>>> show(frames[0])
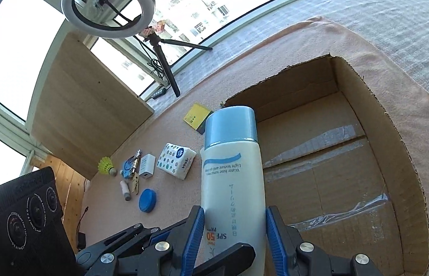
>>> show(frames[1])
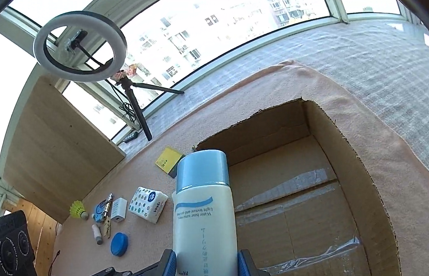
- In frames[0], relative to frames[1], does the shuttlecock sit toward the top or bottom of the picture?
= top
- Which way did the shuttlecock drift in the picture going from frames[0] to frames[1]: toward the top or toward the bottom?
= toward the bottom
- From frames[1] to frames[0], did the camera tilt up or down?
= down
